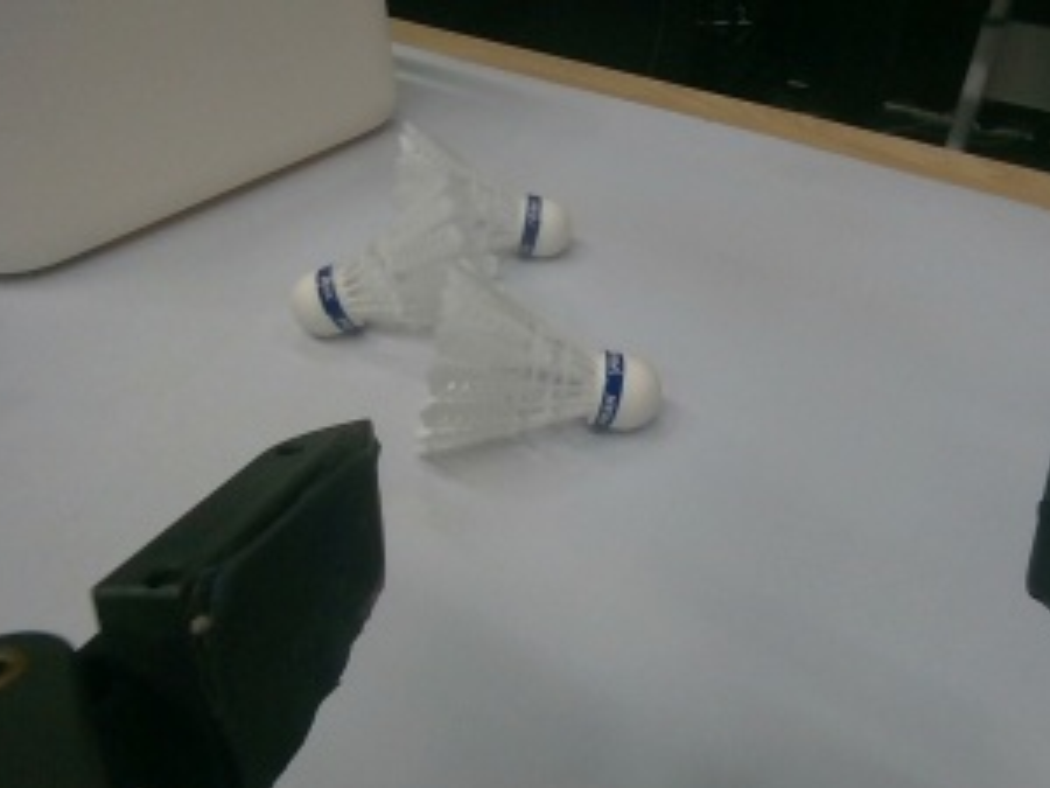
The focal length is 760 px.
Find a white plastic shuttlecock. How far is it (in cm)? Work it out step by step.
Pixel: (379, 288)
Opposite edges: (369, 245), (421, 328)
Size in pixels = √((421 - 369)² + (328 - 245)²) = 98 px
Actual size ≈ 3.6 cm
Depth = focal length × actual size / size in pixels = 760 × 3.6 / 98 = 27.9 cm
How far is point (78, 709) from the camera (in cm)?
5.4
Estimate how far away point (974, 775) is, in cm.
18.7
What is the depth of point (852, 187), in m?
0.41
